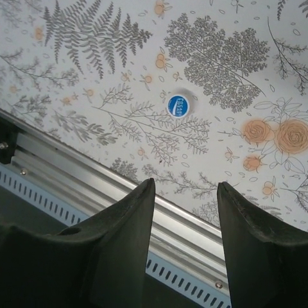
1. Is the blue cap seen at (180, 106) more than 5 cm in width?
No
2. What is the depth value of the blue cap seen at (180, 106)? No need to be exact.
30 cm
3. The aluminium rail seen at (110, 185) is how far from the camera? No need to be exact.
37 cm
